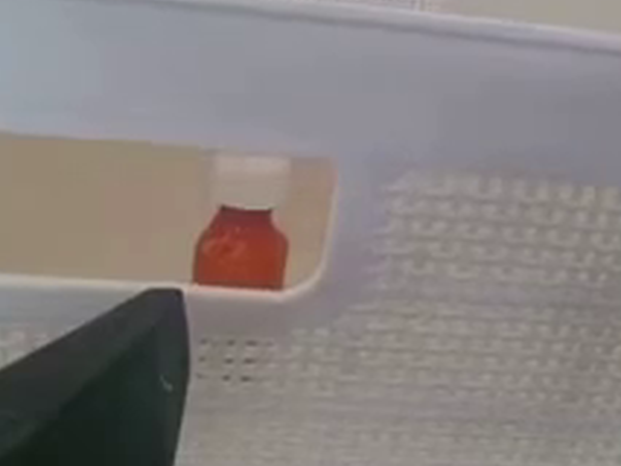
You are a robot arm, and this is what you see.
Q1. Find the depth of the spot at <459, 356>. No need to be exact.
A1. 16 centimetres

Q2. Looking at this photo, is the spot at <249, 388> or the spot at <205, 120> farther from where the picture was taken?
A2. the spot at <249, 388>

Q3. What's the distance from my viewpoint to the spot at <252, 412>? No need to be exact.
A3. 16 centimetres

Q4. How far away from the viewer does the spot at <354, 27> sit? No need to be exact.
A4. 13 centimetres

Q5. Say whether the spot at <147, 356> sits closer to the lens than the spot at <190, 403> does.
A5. yep

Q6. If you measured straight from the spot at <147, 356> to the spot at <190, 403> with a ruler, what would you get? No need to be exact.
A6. 7 centimetres

